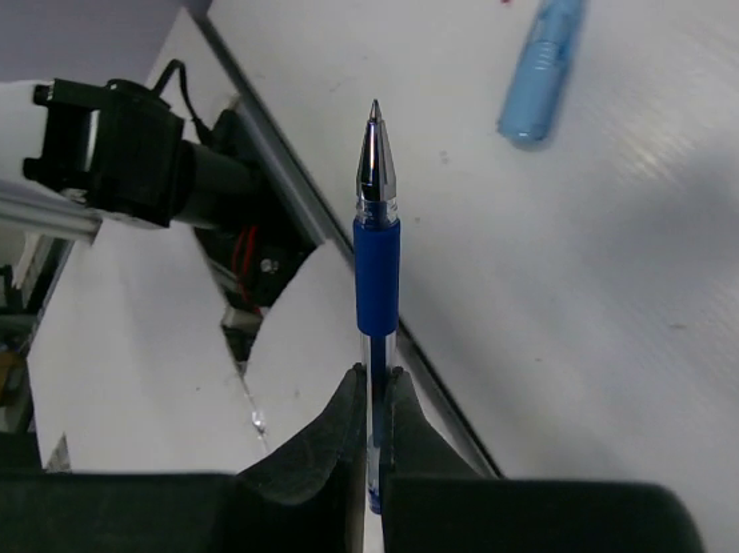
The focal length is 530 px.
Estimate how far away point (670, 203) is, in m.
0.226
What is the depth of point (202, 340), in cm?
47.9
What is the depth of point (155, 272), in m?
0.558
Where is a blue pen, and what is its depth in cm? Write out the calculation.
Pixel: (540, 73)
Endpoints: (518, 62), (565, 76)
Apparent size = √((565 - 518)² + (76 - 62)²) = 49 px
Real size ≈ 2.5 cm
Distance from the camera = focal length · real size / apparent size = 530 · 2.5 / 49 = 27.0 cm
